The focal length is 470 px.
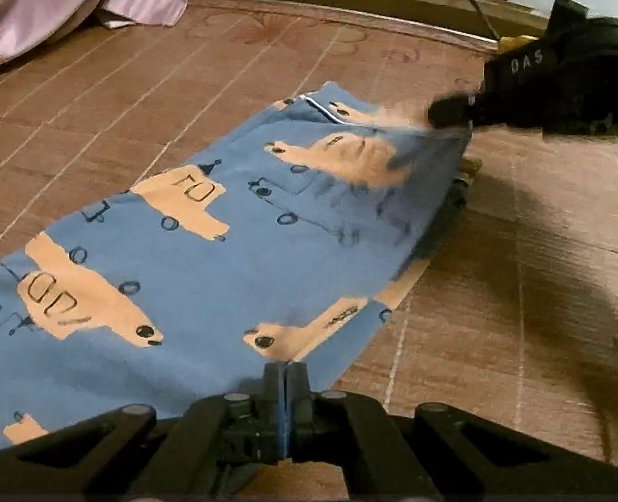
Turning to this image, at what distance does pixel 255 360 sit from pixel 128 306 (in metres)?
0.06

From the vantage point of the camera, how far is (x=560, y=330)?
21.3 centimetres

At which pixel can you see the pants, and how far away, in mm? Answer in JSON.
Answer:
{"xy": [154, 280], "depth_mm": 209}

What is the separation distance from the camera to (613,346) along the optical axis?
20.6 cm

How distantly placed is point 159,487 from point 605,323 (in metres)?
0.24

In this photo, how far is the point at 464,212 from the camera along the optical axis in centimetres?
27.3

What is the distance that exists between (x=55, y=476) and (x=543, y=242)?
274mm

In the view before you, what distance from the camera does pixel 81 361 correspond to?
175 millimetres

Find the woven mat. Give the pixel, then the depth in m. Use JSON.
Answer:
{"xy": [497, 305], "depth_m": 0.223}

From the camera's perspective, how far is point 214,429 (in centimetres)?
8.5

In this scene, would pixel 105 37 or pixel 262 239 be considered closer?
pixel 262 239

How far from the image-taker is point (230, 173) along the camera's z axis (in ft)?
0.87

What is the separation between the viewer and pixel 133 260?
0.22 metres

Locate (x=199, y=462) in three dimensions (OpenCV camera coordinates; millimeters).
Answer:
(-18, 36, 71)

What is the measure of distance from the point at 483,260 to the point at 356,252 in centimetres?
7.4

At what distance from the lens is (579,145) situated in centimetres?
34.9

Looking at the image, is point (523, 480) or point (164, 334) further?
point (164, 334)

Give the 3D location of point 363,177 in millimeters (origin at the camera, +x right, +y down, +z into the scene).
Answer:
(32, -43, 269)

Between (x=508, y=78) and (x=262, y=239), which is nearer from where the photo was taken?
(x=508, y=78)
